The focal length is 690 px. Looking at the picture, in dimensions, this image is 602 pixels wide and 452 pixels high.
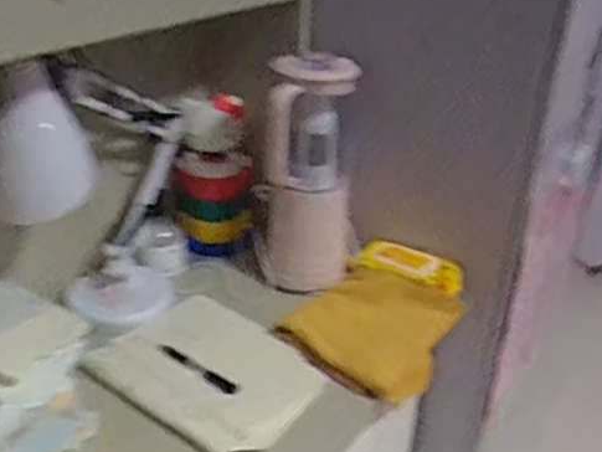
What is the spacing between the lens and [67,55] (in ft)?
2.70

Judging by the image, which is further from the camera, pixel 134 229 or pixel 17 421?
pixel 134 229

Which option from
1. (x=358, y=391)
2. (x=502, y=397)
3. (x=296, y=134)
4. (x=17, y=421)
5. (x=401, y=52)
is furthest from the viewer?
(x=502, y=397)

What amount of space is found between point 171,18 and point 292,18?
0.585ft

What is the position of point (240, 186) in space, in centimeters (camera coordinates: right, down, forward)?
(-10.0, -6.5, 115.7)

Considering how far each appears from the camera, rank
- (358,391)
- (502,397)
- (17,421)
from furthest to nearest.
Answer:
1. (502,397)
2. (358,391)
3. (17,421)

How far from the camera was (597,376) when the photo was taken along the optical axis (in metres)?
1.62

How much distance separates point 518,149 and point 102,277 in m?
0.64

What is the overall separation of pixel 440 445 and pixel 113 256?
0.76 m

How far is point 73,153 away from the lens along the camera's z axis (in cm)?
84.2

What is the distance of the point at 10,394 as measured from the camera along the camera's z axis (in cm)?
75.3

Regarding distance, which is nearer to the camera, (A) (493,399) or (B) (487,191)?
(B) (487,191)

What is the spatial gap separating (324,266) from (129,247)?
0.30 m

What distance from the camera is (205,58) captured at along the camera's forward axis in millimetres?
1098

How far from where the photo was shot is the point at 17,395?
2.474 ft

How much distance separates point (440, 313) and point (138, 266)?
0.46 metres

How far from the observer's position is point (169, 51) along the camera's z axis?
1.08 meters

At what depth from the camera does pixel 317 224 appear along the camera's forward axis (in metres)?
1.05

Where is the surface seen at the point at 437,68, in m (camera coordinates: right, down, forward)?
(0.209, -0.240, 1.046)

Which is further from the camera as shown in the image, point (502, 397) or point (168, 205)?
point (502, 397)

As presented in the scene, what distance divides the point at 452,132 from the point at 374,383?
1.444 feet

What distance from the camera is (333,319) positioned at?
3.261ft

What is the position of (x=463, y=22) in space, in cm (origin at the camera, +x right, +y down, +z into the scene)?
(22.8, -28.5, 95.7)
